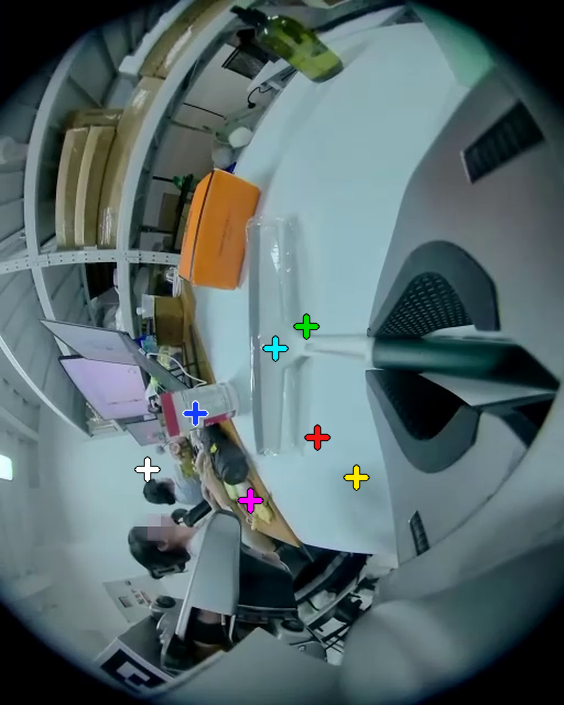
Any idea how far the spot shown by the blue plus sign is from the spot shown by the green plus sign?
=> ~203 millimetres
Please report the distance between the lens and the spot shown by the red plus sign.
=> ~149 millimetres
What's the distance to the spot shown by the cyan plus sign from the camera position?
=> ~163 millimetres
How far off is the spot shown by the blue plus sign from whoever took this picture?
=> ~224 millimetres
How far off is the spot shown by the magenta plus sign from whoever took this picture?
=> ~257 millimetres
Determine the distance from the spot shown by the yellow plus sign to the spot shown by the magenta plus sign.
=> ~253 millimetres
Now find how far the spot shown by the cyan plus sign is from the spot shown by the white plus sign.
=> ~2633 millimetres
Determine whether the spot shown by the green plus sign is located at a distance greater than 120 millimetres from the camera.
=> yes
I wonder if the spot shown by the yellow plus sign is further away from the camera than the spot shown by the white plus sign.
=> no
